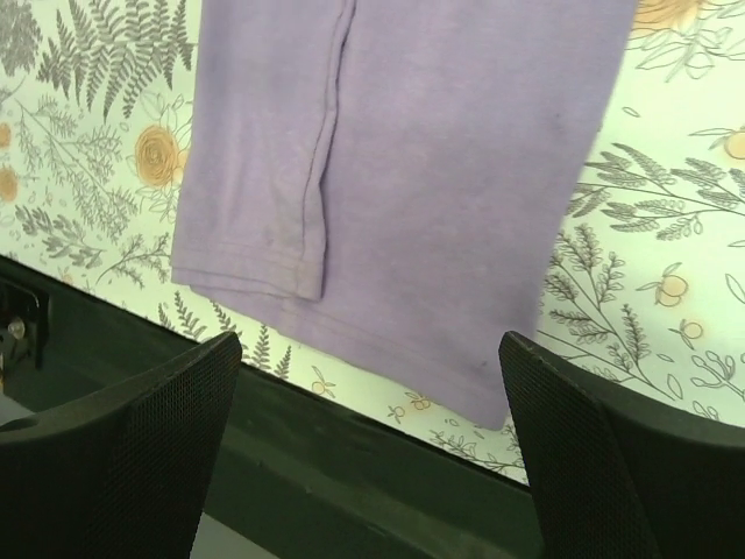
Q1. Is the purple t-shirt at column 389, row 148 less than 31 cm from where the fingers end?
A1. Yep.

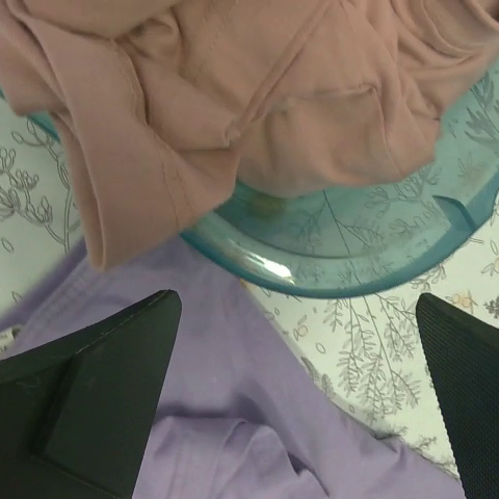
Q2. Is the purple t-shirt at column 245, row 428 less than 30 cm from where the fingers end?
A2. Yep.

